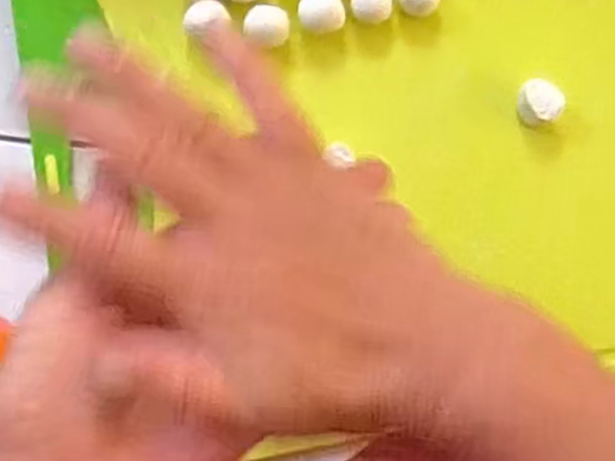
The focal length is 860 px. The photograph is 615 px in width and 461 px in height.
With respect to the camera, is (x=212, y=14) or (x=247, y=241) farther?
(x=212, y=14)

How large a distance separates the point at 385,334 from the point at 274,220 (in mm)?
50

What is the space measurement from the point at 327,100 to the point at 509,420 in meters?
0.222

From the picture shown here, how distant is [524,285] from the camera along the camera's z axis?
1.442ft

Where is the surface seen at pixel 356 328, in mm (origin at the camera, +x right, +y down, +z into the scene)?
(15, 29, 257)

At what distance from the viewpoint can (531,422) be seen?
9.93 inches

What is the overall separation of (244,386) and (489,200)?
0.225m

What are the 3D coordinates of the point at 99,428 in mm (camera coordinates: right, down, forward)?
(-62, 59, 268)

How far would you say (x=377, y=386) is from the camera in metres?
0.256

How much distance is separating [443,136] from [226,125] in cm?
18.4

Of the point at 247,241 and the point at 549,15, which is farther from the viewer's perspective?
the point at 549,15

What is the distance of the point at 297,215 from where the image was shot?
0.276m

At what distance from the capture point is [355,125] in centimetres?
43.4

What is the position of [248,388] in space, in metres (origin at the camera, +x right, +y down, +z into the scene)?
(-0.017, 0.046, 0.254)

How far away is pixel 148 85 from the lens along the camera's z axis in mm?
275

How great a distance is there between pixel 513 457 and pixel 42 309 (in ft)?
0.482

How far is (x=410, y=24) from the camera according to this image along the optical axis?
43.7 centimetres

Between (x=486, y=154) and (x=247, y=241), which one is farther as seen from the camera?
(x=486, y=154)

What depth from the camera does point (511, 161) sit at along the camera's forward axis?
1.451ft

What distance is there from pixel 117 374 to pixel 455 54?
0.867 feet

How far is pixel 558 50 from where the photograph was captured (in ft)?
1.472
